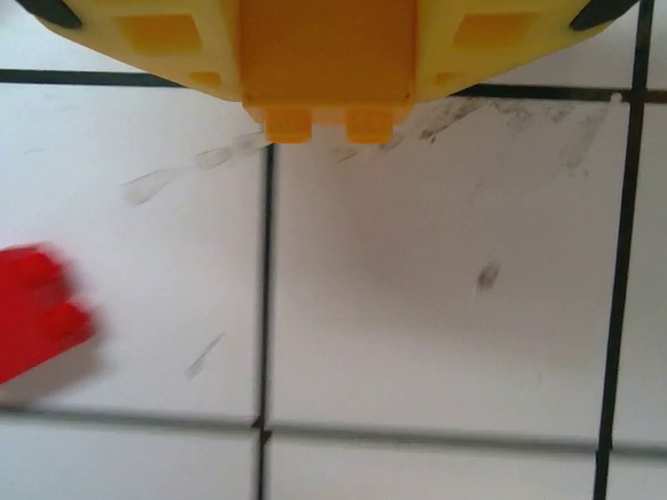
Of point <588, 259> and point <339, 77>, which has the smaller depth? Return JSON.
{"estimate": "point <339, 77>"}
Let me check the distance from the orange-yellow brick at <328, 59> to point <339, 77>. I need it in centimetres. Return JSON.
{"estimate_cm": 0.4}
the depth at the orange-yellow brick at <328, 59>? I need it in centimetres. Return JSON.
{"estimate_cm": 8.9}
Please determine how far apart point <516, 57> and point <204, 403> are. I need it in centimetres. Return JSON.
{"estimate_cm": 12.0}
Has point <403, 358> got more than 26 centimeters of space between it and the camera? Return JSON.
{"estimate": false}
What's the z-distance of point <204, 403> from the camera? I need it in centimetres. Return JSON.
{"estimate_cm": 13.5}
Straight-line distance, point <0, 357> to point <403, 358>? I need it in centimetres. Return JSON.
{"estimate_cm": 11.0}
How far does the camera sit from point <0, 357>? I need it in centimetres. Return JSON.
{"estimate_cm": 12.2}
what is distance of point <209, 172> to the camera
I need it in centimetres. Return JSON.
{"estimate_cm": 12.9}
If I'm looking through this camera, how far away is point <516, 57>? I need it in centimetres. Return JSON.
{"estimate_cm": 7.1}
